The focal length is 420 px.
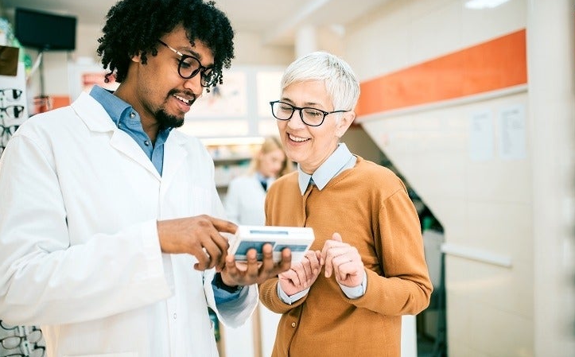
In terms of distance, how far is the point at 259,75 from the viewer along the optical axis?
614 centimetres

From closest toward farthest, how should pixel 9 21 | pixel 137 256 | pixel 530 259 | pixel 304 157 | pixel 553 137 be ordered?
pixel 137 256 < pixel 304 157 < pixel 553 137 < pixel 530 259 < pixel 9 21

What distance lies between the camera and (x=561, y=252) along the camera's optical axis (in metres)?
2.46

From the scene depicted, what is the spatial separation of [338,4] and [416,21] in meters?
0.98

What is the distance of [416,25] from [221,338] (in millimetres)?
3264

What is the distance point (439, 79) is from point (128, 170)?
10.5 feet

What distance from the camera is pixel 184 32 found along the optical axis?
1.36m

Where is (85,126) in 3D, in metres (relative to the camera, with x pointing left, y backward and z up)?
(0.59, -1.25, 0.15)

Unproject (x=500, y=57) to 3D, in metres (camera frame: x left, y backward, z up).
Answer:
(-1.58, -3.13, 0.90)

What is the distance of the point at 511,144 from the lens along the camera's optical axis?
10.2 feet

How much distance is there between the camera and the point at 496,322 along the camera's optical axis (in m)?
3.32

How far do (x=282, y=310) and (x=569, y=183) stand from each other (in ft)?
6.57

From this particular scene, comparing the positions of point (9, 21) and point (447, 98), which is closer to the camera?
point (447, 98)

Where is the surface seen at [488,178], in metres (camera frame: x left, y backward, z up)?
(-1.57, -3.31, 0.00)

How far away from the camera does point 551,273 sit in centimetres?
249

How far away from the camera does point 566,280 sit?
2463mm

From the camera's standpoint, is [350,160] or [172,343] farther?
[350,160]

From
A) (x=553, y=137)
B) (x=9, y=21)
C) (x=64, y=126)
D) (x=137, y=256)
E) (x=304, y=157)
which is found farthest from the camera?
(x=9, y=21)

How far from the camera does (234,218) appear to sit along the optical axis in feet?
14.0

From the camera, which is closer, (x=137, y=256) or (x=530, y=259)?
(x=137, y=256)

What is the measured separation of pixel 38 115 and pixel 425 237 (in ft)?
12.5

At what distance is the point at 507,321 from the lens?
10.5ft

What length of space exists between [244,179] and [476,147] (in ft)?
7.09
